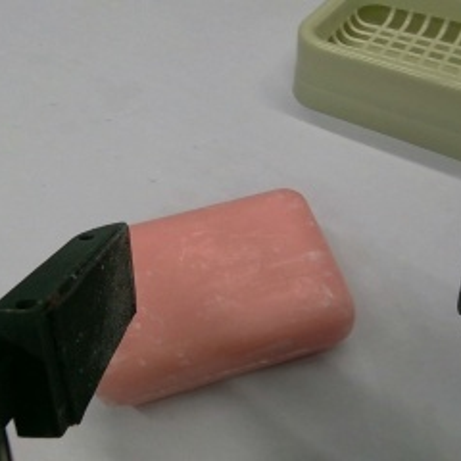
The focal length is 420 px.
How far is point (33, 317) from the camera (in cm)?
6.2
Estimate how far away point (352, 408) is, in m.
0.125
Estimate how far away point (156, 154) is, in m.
0.196
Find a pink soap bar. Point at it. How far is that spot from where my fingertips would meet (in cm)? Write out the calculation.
Where the fingertips would meet: pixel (295, 254), depth: about 11.2 cm
Pink soap bar: pixel (244, 304), depth: about 11.8 cm
Forward = object depth - fingertip depth = 11.8 - 11.2 = 0.6 cm
Right of the fingertips: about -1.4 cm
Down from the fingertips: about 1.4 cm
Distance = sqrt(forward^2 + right^2 + down^2) = sqrt(0.6^2 + (-1.4)^2 + 1.4^2) = 2.1 cm
